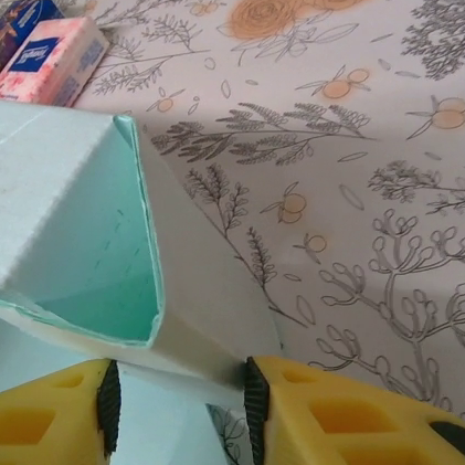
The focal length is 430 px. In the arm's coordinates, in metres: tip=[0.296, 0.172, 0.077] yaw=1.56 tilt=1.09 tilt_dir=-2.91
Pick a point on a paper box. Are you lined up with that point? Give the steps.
Paper box: at (48, 201)
Spot straight below the gripper: (183, 377)
Offset right in the picture ≈ -0.006 m
Offset up in the picture ≈ 0.022 m
Picture right, in the arm's axes = (cos(yaw), sin(yaw)) = (cos(1.56), sin(1.56)) = (0.011, 1.000)
Picture up, in the arm's axes = (-sin(yaw), cos(yaw)) = (-1.000, 0.011)
Move = offset right × picture right + offset up × picture up = -0.006 × (0.011, 1.000) + 0.022 × (-1.000, 0.011) = (-0.022, -0.006) m
Goal = tip + move = (0.296, 0.172) + (-0.022, -0.006) = (0.274, 0.166) m
Length of the move = √((-0.022)² + (-0.006)²) = 0.023 m
Lined up (within 0.02 m)? 0.023 ≥ 0.02, so no
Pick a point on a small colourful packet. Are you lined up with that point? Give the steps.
Small colourful packet: at (25, 13)
Spot straight below the gripper: (183, 377)
Offset right in the picture ≈ -0.126 m
Offset up in the picture ≈ 0.266 m
Picture right, in the arm's axes = (cos(yaw), sin(yaw)) = (cos(1.56), sin(1.56)) = (0.011, 1.000)
Picture up, in the arm's axes = (-sin(yaw), cos(yaw)) = (-1.000, 0.011)
Move = offset right × picture right + offset up × picture up = -0.126 × (0.011, 1.000) + 0.266 × (-1.000, 0.011) = (-0.267, -0.123) m
Goal = tip + move = (0.296, 0.172) + (-0.267, -0.123) = (0.029, 0.049) m
Length of the move = √((-0.267)² + (-0.123)²) = 0.294 m
Lined up (within 0.02 m)? 0.294 ≥ 0.02, so no
